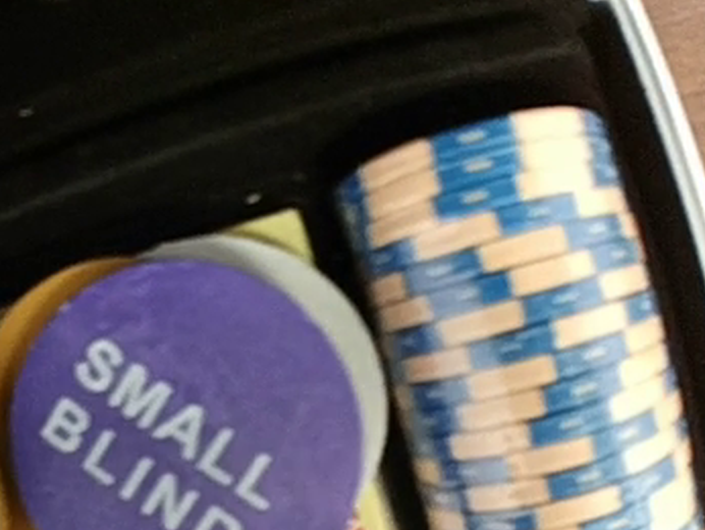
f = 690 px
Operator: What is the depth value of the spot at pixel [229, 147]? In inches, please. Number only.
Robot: 3.4
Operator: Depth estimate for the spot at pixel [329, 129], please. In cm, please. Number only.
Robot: 8.9
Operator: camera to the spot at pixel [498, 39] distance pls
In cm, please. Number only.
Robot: 8.5
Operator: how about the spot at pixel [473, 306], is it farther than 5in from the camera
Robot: Nope.
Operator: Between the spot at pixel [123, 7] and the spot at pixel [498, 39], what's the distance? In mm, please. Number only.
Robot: 48
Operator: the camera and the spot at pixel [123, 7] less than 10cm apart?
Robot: Yep.
